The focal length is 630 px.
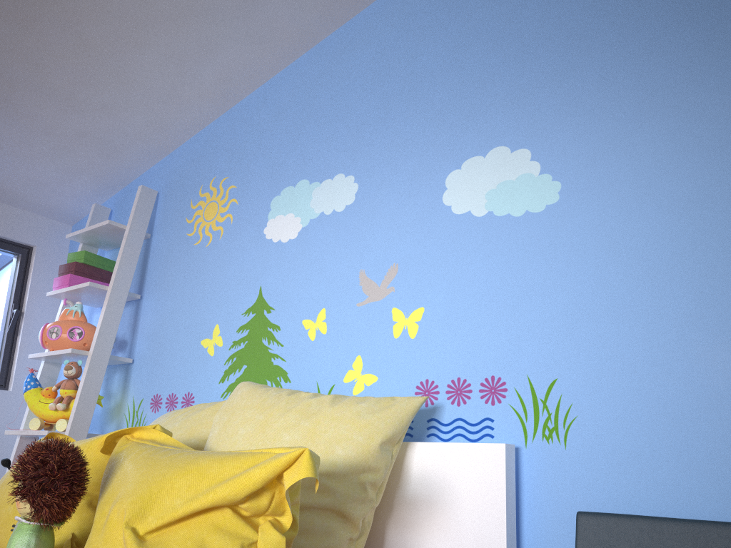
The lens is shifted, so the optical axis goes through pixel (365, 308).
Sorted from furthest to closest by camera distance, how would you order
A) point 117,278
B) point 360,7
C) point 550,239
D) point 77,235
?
point 77,235, point 117,278, point 360,7, point 550,239

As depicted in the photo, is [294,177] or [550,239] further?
[294,177]

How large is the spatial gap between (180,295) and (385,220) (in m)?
0.99

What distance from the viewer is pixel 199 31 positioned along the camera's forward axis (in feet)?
7.11

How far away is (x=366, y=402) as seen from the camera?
5.10 feet

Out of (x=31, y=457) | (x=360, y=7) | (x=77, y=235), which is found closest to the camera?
(x=31, y=457)

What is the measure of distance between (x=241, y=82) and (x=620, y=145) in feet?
4.88

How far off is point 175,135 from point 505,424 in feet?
6.16

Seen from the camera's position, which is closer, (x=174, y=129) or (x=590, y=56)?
(x=590, y=56)

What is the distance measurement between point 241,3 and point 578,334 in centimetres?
153

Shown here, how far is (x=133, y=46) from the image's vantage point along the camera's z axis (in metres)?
2.18

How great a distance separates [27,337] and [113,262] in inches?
23.5

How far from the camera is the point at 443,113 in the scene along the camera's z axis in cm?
187

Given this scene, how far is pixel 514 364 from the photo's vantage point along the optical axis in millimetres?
1558

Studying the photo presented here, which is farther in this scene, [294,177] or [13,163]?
[13,163]

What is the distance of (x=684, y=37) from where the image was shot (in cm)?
147

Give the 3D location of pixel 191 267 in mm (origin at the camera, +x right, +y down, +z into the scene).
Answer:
(-679, -162, 2469)

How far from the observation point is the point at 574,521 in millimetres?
1392

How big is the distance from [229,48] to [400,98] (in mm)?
704

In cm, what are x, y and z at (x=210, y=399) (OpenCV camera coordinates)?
(-55, 32, 223)

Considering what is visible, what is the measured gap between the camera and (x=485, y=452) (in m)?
1.46

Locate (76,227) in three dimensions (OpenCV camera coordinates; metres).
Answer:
(-1.44, -0.40, 3.14)

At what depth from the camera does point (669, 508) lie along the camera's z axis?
128 centimetres
